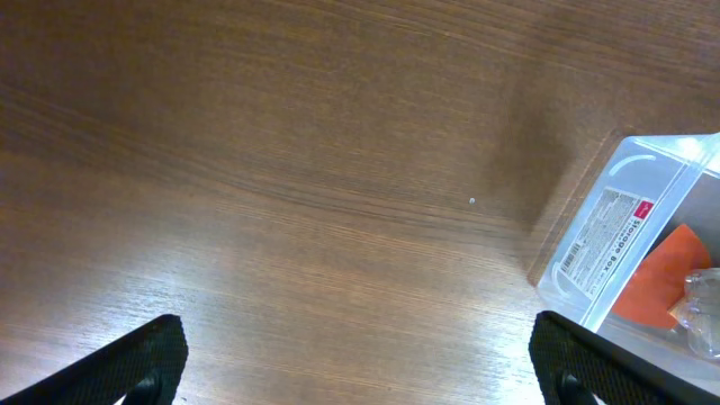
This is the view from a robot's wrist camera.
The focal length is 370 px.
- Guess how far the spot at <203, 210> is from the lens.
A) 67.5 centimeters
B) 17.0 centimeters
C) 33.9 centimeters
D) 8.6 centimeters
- C) 33.9 centimeters
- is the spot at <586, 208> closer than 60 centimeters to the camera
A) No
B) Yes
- B) Yes
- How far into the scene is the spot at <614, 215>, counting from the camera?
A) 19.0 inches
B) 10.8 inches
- B) 10.8 inches
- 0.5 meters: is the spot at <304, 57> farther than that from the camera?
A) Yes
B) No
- B) No
